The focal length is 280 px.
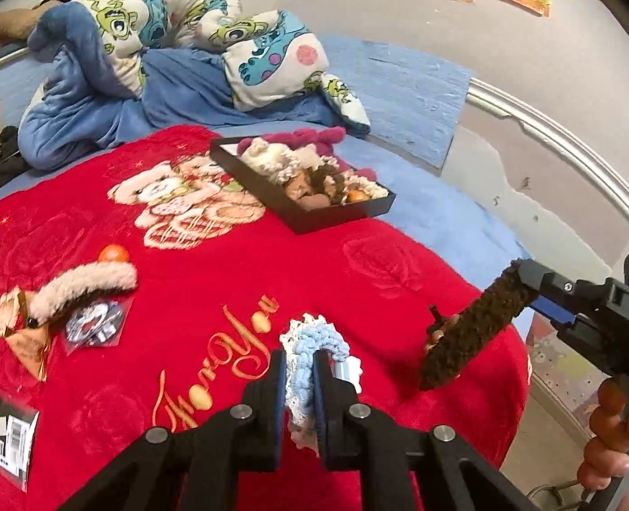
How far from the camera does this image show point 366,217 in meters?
0.446

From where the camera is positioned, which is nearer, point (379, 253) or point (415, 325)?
point (415, 325)

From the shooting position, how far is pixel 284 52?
719 mm

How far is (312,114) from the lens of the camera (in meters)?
0.917

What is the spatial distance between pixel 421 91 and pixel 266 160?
713mm

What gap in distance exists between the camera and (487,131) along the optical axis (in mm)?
692

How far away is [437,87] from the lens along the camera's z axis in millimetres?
746

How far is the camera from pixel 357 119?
0.874m

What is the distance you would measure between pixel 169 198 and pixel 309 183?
22.0 cm

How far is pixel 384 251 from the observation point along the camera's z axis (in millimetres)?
368

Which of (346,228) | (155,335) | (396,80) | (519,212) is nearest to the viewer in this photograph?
(155,335)

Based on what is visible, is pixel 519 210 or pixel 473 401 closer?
pixel 473 401

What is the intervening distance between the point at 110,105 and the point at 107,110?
0.022 metres

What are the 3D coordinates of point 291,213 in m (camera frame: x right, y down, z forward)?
(-0.029, -0.055, 0.362)

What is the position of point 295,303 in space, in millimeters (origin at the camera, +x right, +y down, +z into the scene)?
(-18, 47, 270)

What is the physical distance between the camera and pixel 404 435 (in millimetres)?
62

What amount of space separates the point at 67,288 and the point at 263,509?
0.812 ft

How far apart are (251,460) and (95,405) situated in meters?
0.190

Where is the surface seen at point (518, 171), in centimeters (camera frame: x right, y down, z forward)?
(63.8, -28.1, 66.5)

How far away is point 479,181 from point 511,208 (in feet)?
0.456

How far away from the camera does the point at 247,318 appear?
0.796ft

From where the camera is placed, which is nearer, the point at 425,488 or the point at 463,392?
the point at 425,488

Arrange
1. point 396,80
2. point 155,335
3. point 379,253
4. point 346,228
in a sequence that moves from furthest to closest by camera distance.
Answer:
1. point 396,80
2. point 346,228
3. point 379,253
4. point 155,335
